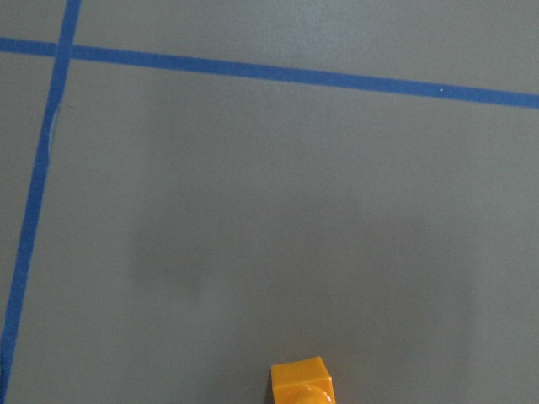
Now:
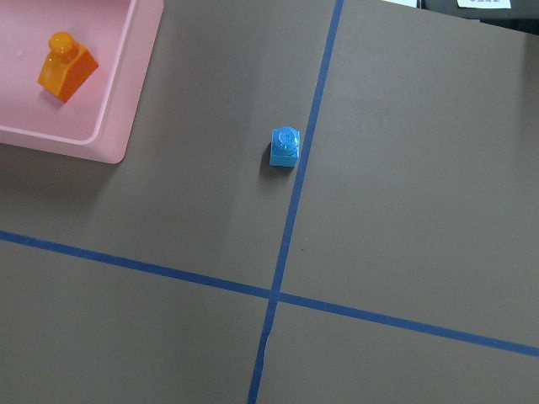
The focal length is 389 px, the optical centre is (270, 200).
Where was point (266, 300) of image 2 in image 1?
[51, 60]
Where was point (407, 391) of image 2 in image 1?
[297, 180]
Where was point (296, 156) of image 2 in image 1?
out of view
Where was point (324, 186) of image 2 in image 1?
out of view
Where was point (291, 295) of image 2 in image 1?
[94, 47]
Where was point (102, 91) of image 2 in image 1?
out of view
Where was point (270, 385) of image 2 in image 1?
[65, 191]
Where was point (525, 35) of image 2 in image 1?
out of view
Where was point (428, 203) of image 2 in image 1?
out of view
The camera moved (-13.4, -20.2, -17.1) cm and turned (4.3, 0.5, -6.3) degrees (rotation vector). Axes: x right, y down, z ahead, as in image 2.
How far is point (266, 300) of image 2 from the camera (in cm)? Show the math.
Match in image 1: (51, 60)
Lens distortion: small
Without the rotation = (51, 60) rotated by (-4.3, -0.5, 6.3) degrees = (67, 69)
Parallax in y = 69 - 300 = -231 px
Pixels from centre = 69 - 200 = -131 px
Depth = (focal length × move down - pixels from centre × move ahead) / parallax = (389 × (-20.2) - (-131) × (-17.1)) / (-231) = (-7857.8 - 2240.1) / (-231) = -10097.9 / (-231) = 43.7 cm
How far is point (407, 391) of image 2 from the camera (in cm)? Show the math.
Match in image 1: (297, 180)
Lens distortion: small
Without the rotation = (297, 180) rotated by (-4.3, -0.5, 6.3) degrees = (294, 212)
Parallax in y = 212 - 391 = -179 px
Pixels from centre = 212 - 200 = 12 px
Depth = (focal length × move down - pixels from centre × move ahead) / parallax = (389 × (-20.2) - 12 × (-17.1)) / (-179) = (-7857.8 - (-205.2)) / (-179) = -7652.6 / (-179) = 42.8 cm
